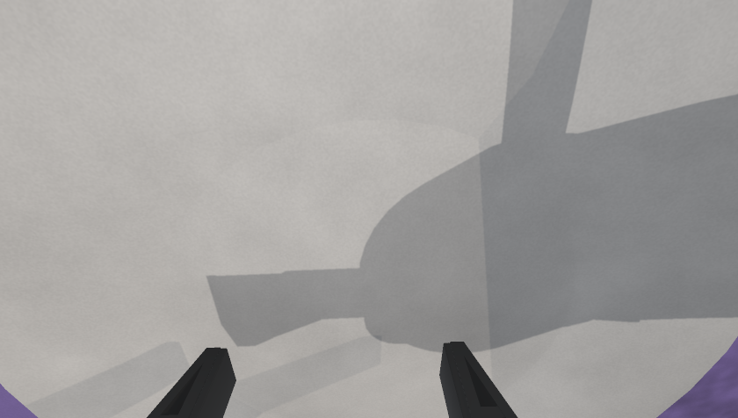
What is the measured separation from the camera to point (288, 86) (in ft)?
0.259

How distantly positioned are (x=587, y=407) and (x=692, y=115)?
120 millimetres

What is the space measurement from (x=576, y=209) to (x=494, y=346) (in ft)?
0.205

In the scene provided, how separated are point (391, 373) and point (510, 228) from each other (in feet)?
0.250

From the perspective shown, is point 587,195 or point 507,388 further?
point 507,388

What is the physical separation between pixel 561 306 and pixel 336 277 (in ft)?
0.271

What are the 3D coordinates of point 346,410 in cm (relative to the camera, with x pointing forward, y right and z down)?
(14.6, -1.0, 8.8)

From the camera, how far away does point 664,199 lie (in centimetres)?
9.5

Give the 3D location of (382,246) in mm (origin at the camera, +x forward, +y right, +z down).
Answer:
(106, 4, 12)

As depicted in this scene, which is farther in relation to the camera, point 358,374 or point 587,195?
point 358,374

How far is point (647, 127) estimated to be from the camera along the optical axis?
0.275 feet

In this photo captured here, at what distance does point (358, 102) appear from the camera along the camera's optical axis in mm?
84

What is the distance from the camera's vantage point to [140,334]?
4.53 inches

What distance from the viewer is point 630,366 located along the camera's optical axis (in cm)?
12.8

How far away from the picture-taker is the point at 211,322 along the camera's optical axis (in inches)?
4.66

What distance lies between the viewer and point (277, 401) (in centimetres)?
14.1
